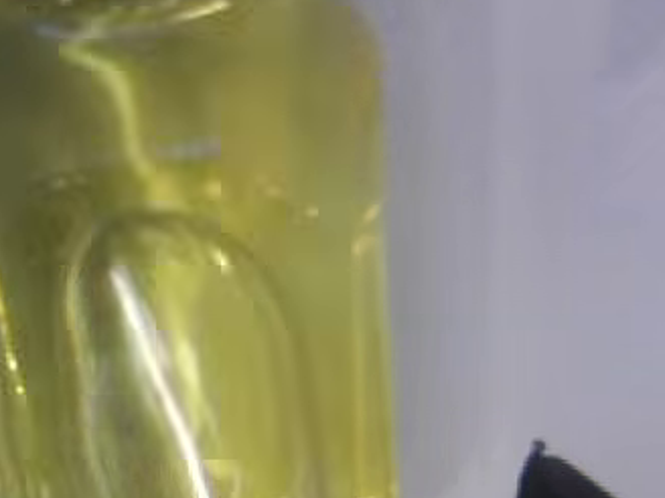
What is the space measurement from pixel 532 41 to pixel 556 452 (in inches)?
3.50

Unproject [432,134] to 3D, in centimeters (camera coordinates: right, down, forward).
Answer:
(1.6, -1.9, 16.9)

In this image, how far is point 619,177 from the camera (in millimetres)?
177

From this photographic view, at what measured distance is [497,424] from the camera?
204 millimetres

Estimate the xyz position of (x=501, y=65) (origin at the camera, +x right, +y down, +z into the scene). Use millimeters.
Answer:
(27, -29, 164)

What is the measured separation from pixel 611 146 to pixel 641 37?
0.019 metres

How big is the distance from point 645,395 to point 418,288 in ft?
0.176

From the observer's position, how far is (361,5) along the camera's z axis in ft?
0.511

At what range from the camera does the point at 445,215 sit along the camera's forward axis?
17.7 cm

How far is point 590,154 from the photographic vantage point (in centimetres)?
17.4

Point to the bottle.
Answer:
(161, 217)

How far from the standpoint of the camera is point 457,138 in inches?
6.67

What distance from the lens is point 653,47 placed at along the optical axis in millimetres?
165

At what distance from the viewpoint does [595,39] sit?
163 mm

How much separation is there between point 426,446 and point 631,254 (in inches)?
2.17
